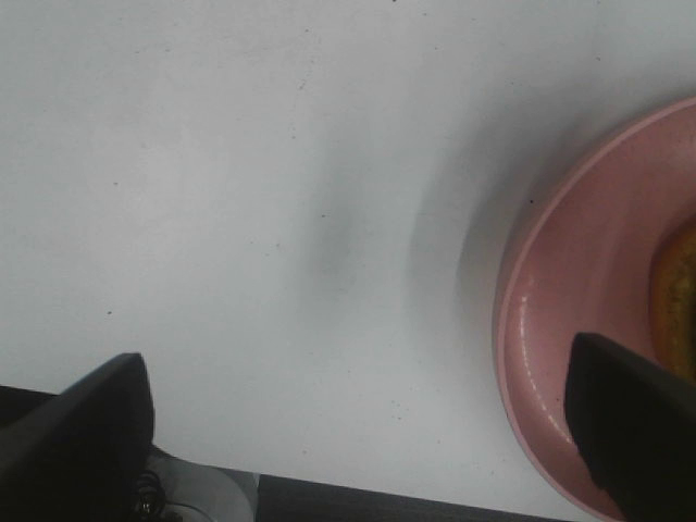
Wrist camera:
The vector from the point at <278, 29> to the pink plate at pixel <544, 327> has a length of 7 inches.
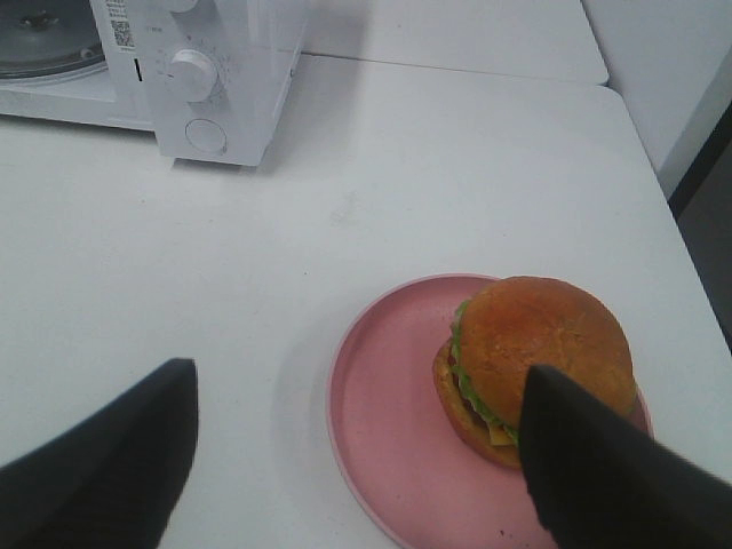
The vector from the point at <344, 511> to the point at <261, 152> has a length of 12 inches.
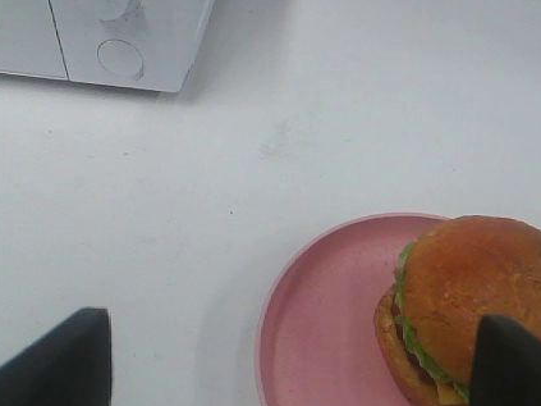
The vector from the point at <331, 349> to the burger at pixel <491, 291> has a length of 4 inches.
